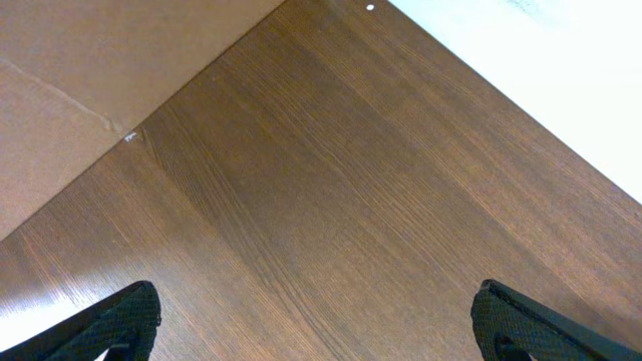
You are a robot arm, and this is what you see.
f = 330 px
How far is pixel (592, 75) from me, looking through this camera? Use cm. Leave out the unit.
35.4
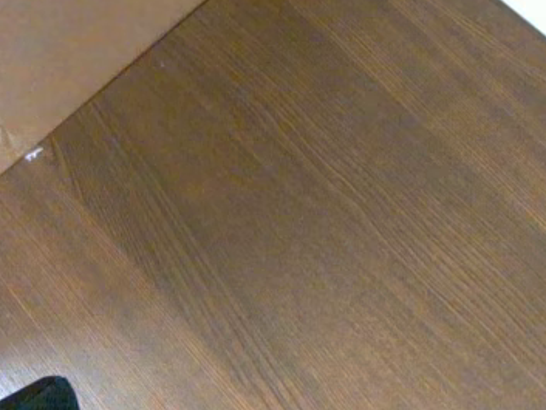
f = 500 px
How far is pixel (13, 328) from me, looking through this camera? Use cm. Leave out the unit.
46.6
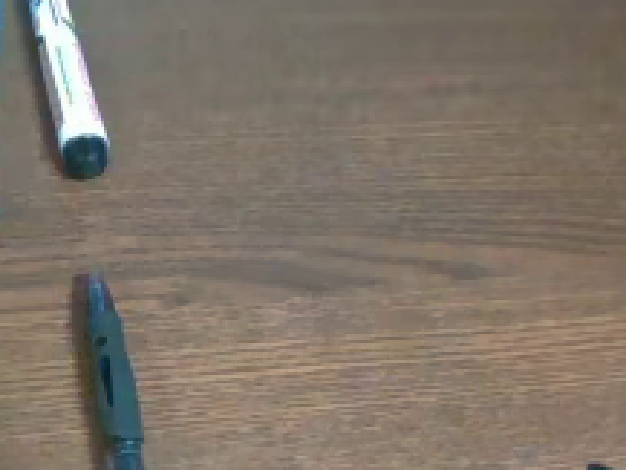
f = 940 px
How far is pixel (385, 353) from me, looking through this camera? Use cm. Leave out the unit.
28.7
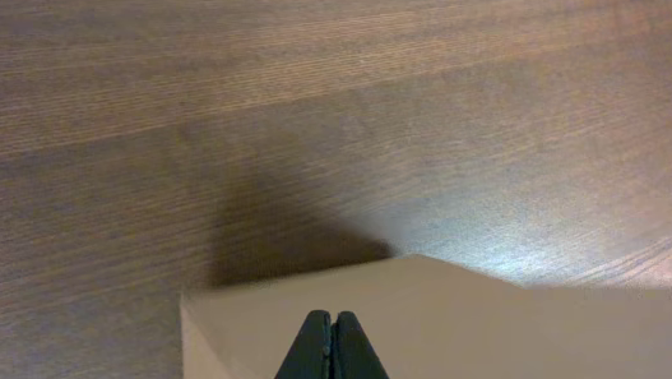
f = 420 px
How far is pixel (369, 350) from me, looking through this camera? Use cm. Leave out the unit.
7.2
